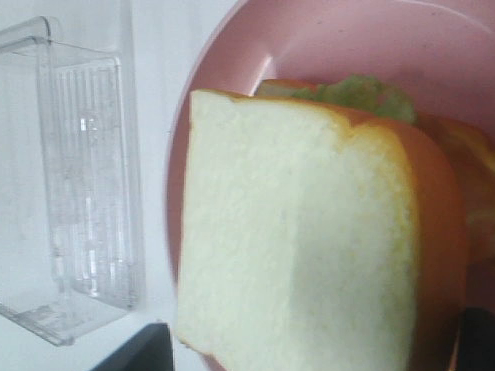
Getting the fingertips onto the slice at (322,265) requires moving 3 mm right, 27 mm up and 8 mm back.
